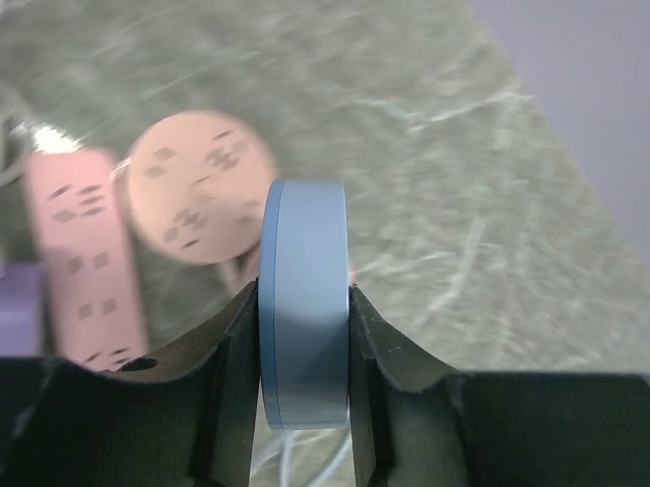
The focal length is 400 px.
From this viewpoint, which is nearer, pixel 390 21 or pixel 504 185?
pixel 390 21

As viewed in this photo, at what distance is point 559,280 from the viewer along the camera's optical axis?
562 mm

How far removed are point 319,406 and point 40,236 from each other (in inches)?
7.33

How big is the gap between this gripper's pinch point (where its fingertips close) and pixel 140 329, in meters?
0.15

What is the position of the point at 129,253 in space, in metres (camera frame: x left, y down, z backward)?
(0.120, 0.004, -0.244)

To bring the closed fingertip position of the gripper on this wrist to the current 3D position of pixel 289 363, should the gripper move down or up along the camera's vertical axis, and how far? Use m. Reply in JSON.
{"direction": "down", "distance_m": 0.018}

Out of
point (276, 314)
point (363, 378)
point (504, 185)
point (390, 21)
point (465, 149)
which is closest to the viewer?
point (363, 378)

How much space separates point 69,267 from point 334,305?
179mm

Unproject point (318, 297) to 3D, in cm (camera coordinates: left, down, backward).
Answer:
(0.2, 1.6, -12.1)

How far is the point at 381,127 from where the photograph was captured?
0.37 metres

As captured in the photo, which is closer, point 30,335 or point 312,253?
point 312,253

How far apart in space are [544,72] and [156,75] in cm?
41.8

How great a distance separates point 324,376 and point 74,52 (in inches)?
9.84

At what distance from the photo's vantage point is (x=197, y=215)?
26.0 centimetres

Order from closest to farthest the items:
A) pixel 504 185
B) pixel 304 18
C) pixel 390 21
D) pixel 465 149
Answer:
pixel 304 18
pixel 390 21
pixel 465 149
pixel 504 185

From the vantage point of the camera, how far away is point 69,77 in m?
0.24

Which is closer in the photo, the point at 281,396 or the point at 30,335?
the point at 281,396

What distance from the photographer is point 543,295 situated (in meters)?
0.55

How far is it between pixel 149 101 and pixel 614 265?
0.72m

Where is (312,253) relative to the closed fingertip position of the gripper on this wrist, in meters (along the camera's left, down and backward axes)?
(-0.002, -0.015, 0.025)

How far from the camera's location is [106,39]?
0.814 ft

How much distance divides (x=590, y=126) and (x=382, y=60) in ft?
1.01

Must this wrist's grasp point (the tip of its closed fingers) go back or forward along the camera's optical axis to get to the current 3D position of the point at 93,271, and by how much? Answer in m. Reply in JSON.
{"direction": "forward", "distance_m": 0.080}

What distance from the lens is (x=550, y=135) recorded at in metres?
0.52

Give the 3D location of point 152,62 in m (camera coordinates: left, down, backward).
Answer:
(0.114, -0.123, -0.263)

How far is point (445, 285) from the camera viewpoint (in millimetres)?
436

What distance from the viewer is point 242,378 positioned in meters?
0.10
